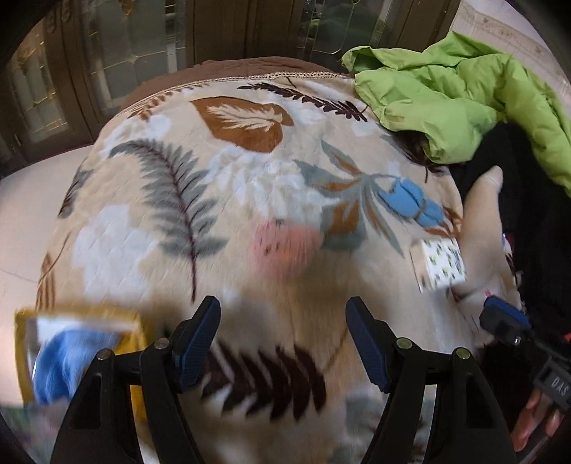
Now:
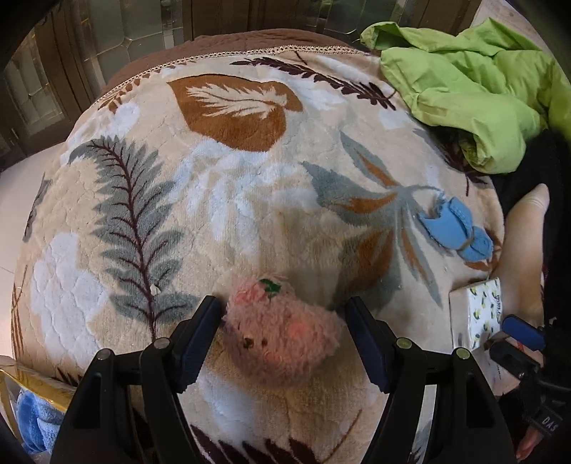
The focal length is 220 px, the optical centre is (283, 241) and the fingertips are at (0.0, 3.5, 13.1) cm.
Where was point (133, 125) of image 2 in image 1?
[167, 131]
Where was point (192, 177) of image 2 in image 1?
[220, 167]
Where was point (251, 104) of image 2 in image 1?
[257, 120]
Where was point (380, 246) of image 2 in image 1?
[349, 211]
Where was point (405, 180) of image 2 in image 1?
[369, 171]
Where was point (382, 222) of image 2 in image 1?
[349, 196]
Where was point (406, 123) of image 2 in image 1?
[375, 131]
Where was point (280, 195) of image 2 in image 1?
[280, 178]
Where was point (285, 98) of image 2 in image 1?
[281, 116]
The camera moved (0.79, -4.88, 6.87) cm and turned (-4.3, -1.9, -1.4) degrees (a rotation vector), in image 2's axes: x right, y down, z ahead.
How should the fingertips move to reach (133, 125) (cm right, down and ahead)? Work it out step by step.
Same point in image 1: (167, 131)
Lens distortion: too large to triangulate
Depth by eye ≈ 15.4 cm
Right of the camera ≈ -14.6 cm
Down from the camera ≈ -11.3 cm
From the fingertips = (right, down, depth) − fingertips = (-14.6, -11.3, 15.4) − (0.0, 3.5, 13.1) = (-14.6, -14.8, 2.3) cm
Between the fingers? no
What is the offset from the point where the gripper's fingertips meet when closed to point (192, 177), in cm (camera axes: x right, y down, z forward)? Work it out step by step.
Same point in image 1: (220, 167)
Lens distortion: too large to triangulate
Depth by eye ≈ 13.9 cm
Right of the camera ≈ -6.3 cm
Down from the camera ≈ -4.5 cm
From the fingertips = (right, down, depth) − fingertips = (-6.3, -4.5, 13.9) − (0.0, 3.5, 13.1) = (-6.3, -8.0, 0.8) cm
Between the fingers? no
